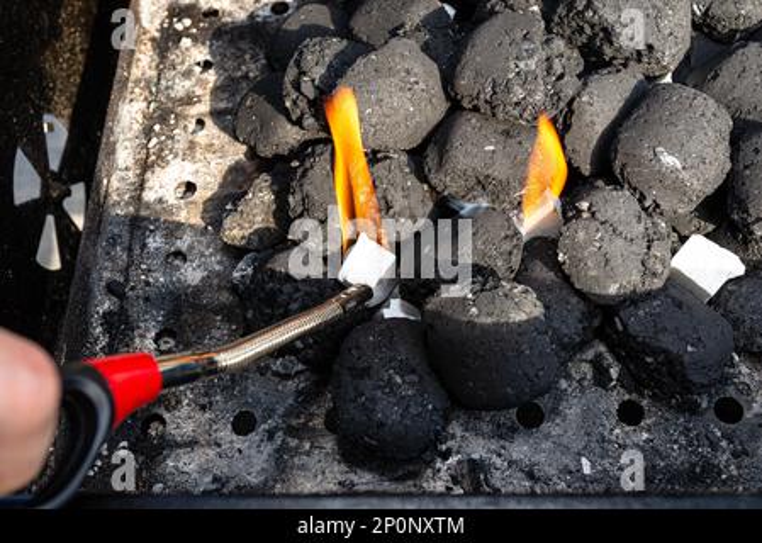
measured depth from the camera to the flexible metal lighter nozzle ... 49.3 centimeters
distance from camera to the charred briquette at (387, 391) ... 51.4 centimeters
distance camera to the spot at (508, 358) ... 51.0 centimeters
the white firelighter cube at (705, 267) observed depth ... 54.4 centimeters
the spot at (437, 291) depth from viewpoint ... 53.0 centimeters
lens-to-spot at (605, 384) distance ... 53.6 centimeters
